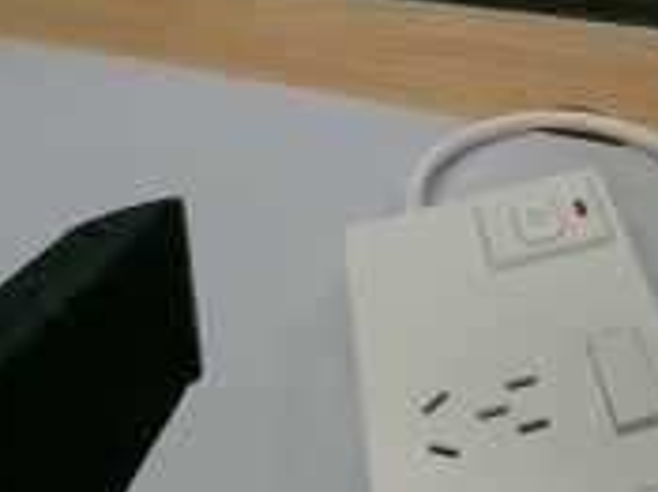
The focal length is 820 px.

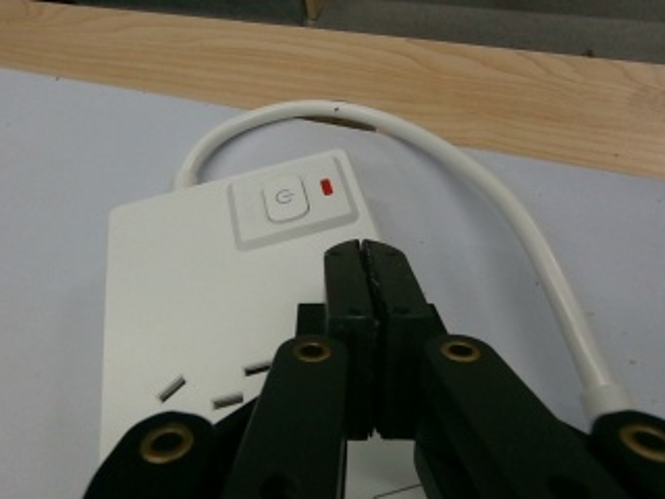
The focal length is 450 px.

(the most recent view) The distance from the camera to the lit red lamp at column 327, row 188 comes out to 14.4 cm.
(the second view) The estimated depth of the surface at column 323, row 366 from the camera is 6.8 cm.
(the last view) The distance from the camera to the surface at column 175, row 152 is 19.8 cm.
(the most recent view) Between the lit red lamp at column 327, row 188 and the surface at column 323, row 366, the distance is 8.4 cm.
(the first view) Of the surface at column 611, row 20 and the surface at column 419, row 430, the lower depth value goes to the surface at column 419, row 430.
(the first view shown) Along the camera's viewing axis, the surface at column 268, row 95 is 36.0 cm out.
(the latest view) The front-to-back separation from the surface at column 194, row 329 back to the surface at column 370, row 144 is 6.6 cm.
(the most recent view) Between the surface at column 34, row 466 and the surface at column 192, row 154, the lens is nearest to the surface at column 34, row 466.
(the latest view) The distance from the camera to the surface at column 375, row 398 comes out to 8.0 cm.
